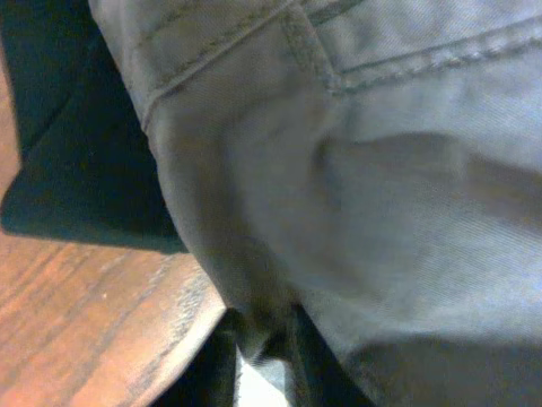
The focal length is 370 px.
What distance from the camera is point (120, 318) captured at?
16.4cm

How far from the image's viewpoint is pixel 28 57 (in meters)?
0.144

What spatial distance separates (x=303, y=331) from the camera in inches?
3.06

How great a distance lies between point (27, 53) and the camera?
5.64 inches

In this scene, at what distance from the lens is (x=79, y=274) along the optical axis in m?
0.160

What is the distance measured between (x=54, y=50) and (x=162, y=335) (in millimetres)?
128

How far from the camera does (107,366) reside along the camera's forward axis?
16.7 centimetres

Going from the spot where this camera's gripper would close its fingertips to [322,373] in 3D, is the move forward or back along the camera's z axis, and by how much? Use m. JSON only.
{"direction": "back", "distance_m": 0.033}

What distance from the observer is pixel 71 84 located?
140 mm

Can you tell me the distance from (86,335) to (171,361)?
0.131ft

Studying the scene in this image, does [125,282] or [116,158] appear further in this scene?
[125,282]

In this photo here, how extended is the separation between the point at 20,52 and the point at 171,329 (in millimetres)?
132

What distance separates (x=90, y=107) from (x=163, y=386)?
12.7 centimetres

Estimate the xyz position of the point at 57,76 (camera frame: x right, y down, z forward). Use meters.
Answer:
(-0.085, -0.050, 0.142)

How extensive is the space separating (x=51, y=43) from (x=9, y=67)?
0.021 meters

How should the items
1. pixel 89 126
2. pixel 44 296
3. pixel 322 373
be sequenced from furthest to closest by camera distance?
pixel 44 296
pixel 89 126
pixel 322 373

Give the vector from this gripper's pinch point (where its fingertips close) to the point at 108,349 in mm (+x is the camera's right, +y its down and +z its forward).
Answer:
(-72, 32, 71)

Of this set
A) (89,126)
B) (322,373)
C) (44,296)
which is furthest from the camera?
(44,296)

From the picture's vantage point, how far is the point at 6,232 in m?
0.156

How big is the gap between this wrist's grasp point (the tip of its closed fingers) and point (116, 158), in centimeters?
9.0

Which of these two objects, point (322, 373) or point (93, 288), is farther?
point (93, 288)

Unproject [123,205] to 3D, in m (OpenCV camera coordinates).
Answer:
(-0.059, 0.001, 0.145)

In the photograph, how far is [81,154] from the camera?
14.0cm

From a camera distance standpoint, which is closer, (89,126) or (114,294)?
(89,126)

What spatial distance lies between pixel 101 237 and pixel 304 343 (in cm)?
11.1

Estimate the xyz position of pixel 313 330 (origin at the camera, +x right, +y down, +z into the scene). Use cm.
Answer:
(0.9, 2.7, 7.9)

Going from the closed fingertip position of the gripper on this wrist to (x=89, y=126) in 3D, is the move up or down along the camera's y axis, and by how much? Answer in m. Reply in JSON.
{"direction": "up", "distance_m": 0.064}
